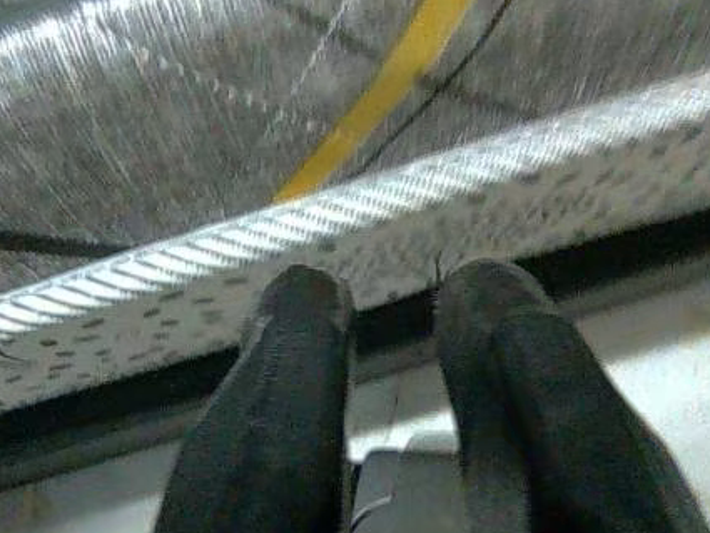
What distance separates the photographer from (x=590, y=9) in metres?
0.140

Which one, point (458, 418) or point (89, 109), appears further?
point (89, 109)

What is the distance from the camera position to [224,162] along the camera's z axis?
0.151 metres

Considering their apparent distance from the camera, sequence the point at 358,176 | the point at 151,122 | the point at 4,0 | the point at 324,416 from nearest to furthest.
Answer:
the point at 324,416 < the point at 4,0 < the point at 151,122 < the point at 358,176

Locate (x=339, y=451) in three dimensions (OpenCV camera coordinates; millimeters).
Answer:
(-1, 18, 65)

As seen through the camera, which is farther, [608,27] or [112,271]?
[112,271]

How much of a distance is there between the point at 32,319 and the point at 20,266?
18mm

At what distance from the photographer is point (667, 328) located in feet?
1.737

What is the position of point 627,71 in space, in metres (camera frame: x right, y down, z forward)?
(0.062, -0.045, 0.155)

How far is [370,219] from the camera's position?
17.4 cm

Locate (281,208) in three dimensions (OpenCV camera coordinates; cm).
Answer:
(-1.8, -1.4, 16.6)

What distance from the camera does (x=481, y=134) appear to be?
16.0 cm

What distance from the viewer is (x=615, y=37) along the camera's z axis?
0.482 ft

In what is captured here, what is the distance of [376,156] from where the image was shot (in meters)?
0.159

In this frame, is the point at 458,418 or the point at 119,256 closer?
the point at 458,418

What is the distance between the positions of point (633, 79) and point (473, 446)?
113mm

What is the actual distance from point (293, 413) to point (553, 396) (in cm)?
2.5

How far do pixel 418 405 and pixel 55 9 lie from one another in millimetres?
443

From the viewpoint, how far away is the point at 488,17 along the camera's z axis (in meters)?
0.137

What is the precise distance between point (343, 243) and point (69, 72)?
8.2 cm

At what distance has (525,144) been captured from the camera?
165mm

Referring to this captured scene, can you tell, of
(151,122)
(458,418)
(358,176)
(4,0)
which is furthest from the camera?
(358,176)

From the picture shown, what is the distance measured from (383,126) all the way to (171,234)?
5.8 cm
